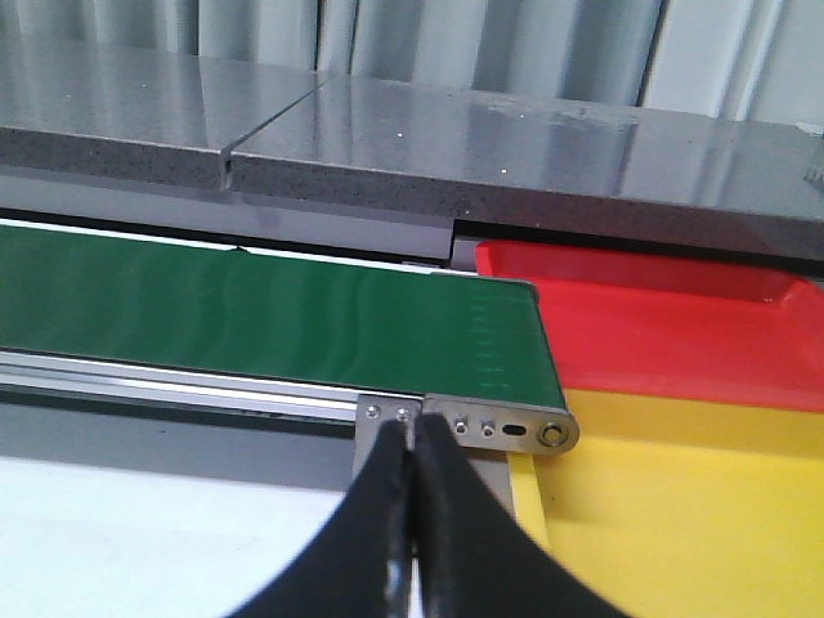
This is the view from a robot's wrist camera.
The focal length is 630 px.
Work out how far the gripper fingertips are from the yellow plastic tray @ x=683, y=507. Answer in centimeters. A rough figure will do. Roughly 30 centimetres
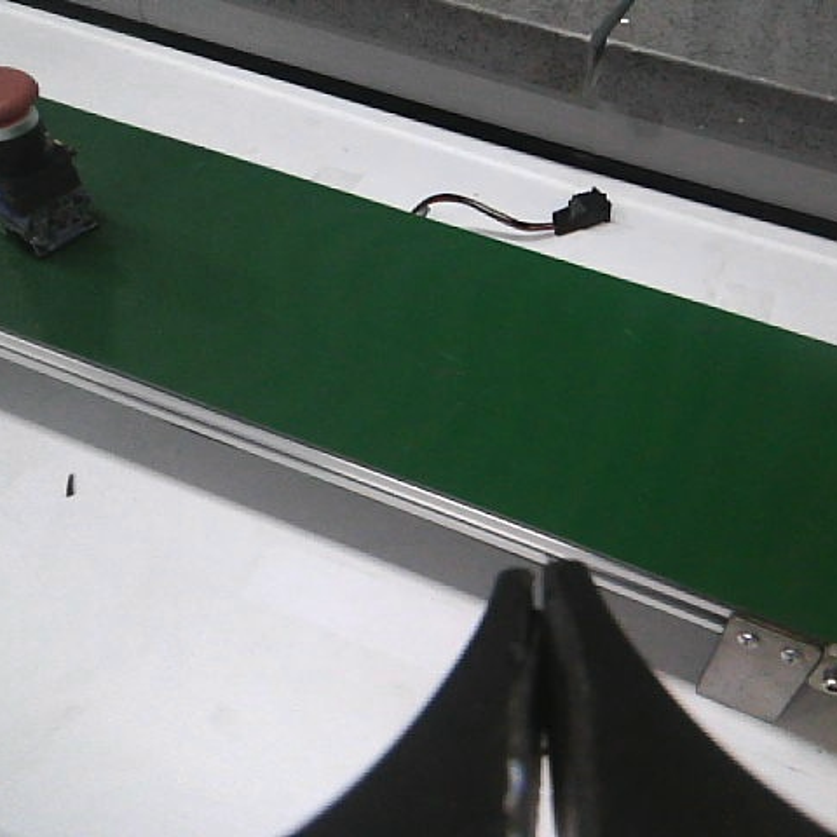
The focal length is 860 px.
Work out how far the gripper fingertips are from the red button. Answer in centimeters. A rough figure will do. Roughly 36 centimetres
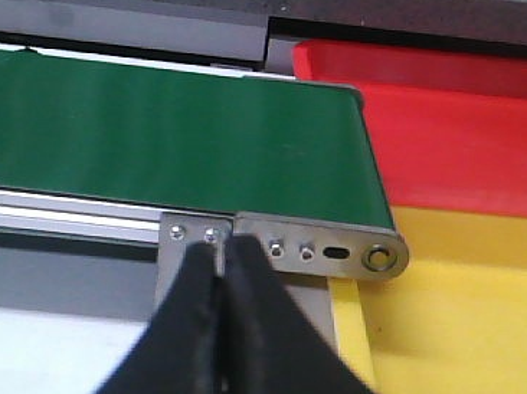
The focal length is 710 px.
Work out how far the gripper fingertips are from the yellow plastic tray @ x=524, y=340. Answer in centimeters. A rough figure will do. Roughly 30 centimetres
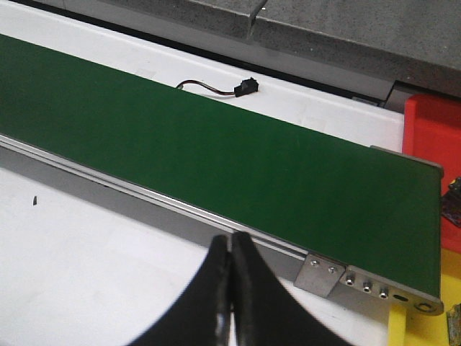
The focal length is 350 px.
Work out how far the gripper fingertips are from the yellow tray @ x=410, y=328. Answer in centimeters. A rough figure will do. Roughly 31 centimetres
